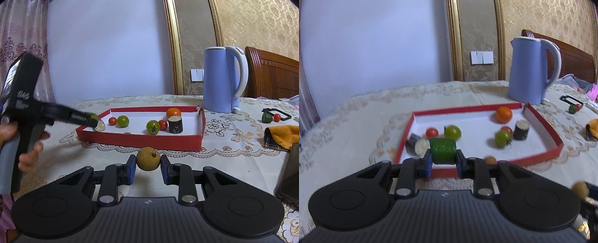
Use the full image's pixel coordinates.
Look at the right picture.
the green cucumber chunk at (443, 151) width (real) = 25 millimeters
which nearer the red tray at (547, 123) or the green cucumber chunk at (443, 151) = the green cucumber chunk
